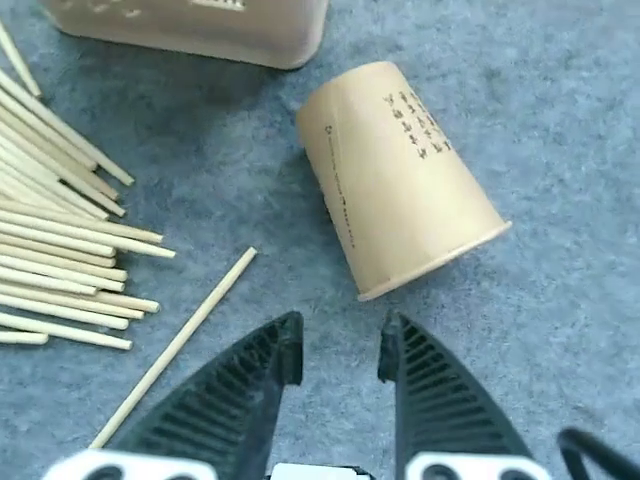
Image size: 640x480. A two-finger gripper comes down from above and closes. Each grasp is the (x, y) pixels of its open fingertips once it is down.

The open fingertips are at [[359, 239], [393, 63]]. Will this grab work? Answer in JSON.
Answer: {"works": false, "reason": "finger_hits_object"}

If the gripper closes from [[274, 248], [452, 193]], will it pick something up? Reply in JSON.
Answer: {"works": false, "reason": "finger_hits_object"}

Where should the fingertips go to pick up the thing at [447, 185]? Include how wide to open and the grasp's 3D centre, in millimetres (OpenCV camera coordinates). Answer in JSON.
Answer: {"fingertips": [[304, 212], [469, 134]], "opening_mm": 81, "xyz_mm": [24, -30, 200]}

